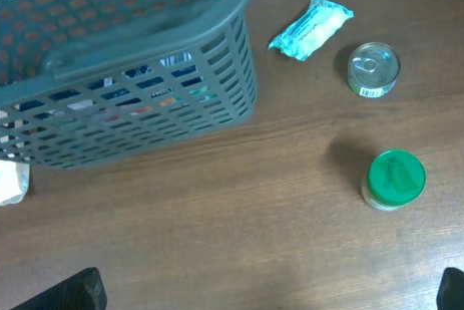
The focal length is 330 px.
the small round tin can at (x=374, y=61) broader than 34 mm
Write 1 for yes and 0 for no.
1
